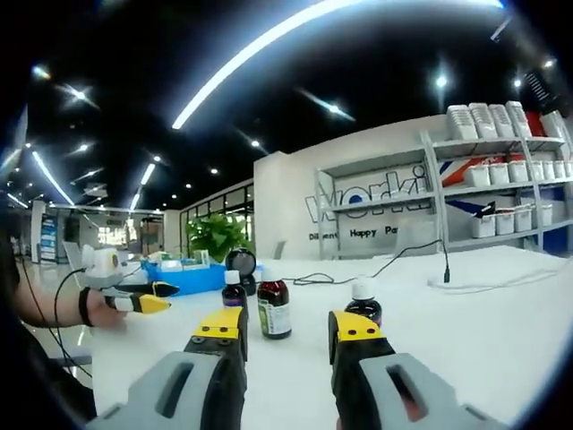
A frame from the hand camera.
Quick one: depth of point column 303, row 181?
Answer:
128.9 inches
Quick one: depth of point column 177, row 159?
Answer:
134.6 inches
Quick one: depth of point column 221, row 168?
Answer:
164.0 inches
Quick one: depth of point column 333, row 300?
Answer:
16.4 inches
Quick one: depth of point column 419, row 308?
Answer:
10.6 inches
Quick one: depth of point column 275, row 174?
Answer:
136.7 inches
